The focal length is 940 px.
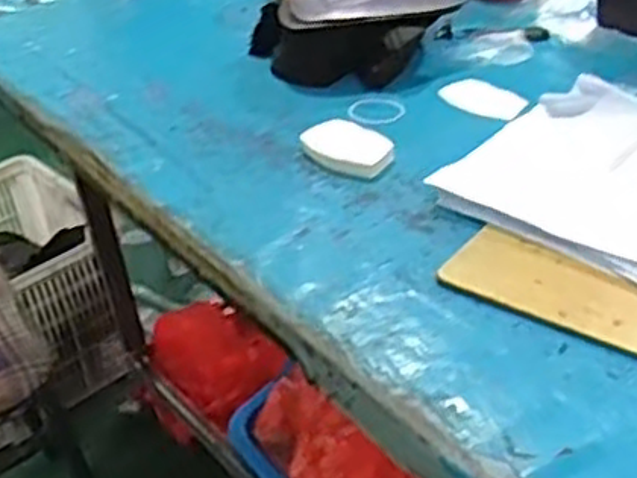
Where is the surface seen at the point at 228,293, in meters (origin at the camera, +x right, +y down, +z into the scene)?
(-0.073, 0.044, 0.763)

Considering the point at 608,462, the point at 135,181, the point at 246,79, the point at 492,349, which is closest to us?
the point at 608,462

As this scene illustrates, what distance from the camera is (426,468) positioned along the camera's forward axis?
586 millimetres

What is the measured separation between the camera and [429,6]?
100.6 centimetres

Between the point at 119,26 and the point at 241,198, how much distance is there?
1.715 ft

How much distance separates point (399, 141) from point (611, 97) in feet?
0.66

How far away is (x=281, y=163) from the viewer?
0.89 metres

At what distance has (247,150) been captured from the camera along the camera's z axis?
2.994 ft

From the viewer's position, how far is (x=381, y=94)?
38.03 inches

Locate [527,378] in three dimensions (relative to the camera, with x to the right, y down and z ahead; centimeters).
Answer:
(13.6, 9.1, 61.5)

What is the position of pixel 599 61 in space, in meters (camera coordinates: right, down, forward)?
(0.323, -0.204, 1.061)

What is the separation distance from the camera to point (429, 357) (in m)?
0.65

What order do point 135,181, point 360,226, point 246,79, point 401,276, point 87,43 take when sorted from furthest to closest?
point 87,43, point 246,79, point 135,181, point 360,226, point 401,276

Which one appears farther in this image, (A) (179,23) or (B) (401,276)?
(A) (179,23)

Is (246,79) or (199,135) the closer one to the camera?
(199,135)

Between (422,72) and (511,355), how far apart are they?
0.45 meters

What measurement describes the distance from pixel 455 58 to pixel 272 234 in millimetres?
348

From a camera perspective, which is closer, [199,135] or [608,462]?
[608,462]

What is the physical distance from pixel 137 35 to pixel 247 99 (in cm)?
29.4

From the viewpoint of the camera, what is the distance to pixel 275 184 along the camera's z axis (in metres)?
0.86

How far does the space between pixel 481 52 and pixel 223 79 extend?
0.29 meters

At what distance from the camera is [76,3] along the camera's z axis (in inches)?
53.21

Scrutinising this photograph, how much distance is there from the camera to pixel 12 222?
1.91 m
